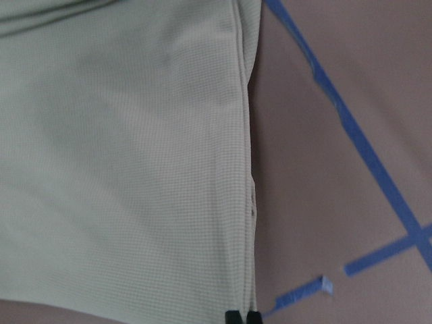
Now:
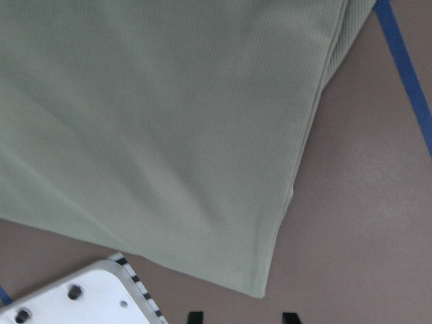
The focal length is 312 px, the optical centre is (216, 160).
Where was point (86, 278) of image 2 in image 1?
out of view
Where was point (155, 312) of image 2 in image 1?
out of view
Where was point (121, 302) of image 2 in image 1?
out of view
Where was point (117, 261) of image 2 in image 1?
out of view
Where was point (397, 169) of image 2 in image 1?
out of view
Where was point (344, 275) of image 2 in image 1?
out of view
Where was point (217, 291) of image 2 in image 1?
out of view
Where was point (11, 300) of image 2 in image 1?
out of view
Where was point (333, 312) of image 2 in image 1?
out of view
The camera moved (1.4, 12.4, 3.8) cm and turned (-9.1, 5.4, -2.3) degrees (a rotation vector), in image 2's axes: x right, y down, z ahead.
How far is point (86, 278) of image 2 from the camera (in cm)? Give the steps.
Match in image 1: out of view, so can't triangulate
Estimated depth ≈ 27.4 cm
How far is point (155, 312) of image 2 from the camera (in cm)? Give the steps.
Match in image 1: out of view, so can't triangulate
Estimated depth ≈ 28.1 cm
